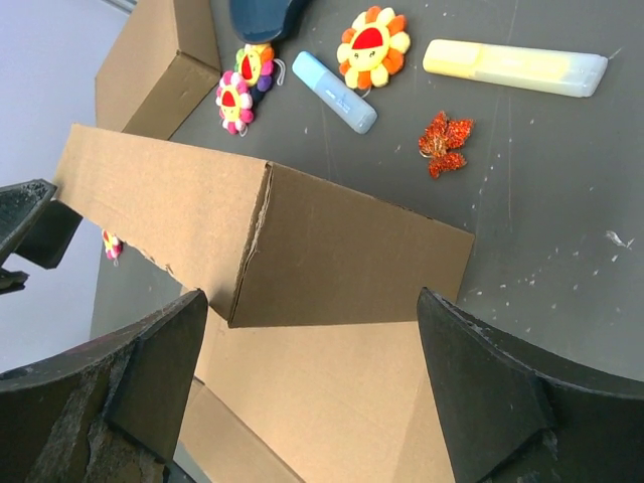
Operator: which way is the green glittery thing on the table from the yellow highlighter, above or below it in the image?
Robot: below it, but it's red-orange, not green
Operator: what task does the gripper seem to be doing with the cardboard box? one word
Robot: folding
Operator: Distance from the spot at pixel <183, 79> to the blue tube @ <334, 93>? Report lengths in cm. Leave out the unit.
Robot: 25.3
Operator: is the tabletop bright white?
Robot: no, it's dark grey
